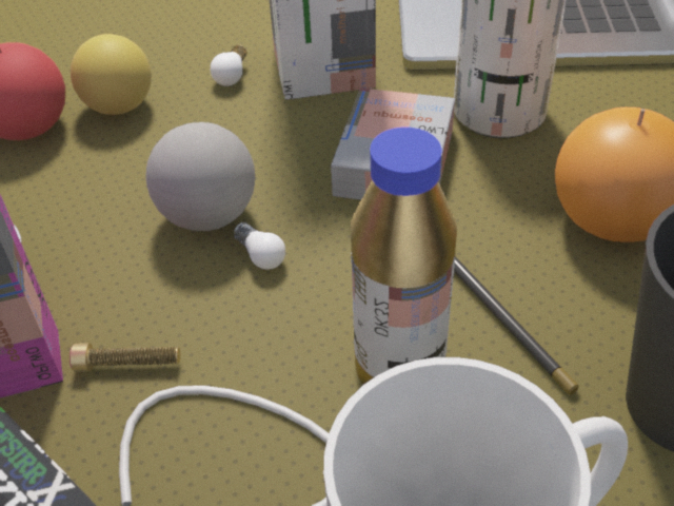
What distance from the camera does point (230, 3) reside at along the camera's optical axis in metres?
0.74

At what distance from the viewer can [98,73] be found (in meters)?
0.59

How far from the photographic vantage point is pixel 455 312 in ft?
1.62

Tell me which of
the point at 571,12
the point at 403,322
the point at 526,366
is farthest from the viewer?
the point at 571,12

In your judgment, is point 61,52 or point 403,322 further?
point 61,52

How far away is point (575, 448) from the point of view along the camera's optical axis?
0.30 meters

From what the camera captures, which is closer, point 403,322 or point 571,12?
point 403,322

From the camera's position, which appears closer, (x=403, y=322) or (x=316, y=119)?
(x=403, y=322)

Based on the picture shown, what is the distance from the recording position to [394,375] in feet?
1.06

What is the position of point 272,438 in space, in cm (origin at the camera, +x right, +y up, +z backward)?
(-3.3, -9.4, -44.0)

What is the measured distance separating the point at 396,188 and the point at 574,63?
1.160 ft

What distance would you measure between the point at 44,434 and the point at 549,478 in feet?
0.85

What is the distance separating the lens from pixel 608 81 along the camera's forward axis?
2.111 ft

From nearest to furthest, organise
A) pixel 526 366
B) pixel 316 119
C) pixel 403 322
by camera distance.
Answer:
pixel 403 322, pixel 526 366, pixel 316 119

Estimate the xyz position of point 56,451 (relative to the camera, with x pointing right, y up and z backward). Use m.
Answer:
(-0.143, -0.101, -0.439)

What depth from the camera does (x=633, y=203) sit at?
1.572ft

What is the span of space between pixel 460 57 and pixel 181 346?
26.8 cm

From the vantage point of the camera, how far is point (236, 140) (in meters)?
0.52

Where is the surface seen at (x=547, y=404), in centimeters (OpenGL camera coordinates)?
(7.6, -5.5, -31.3)

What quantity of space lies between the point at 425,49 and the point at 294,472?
1.199ft

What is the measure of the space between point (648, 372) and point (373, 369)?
13.3 cm

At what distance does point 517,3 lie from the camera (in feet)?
1.71

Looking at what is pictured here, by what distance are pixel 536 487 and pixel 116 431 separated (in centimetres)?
21.8
